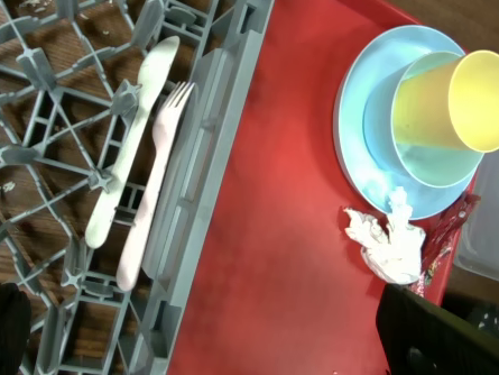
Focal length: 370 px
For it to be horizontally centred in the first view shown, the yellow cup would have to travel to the left.
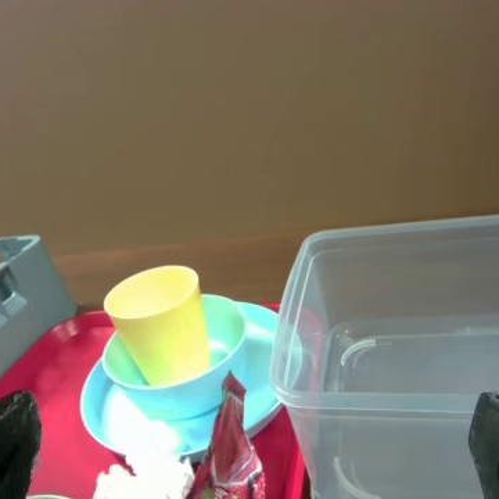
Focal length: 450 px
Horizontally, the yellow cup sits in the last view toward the left.
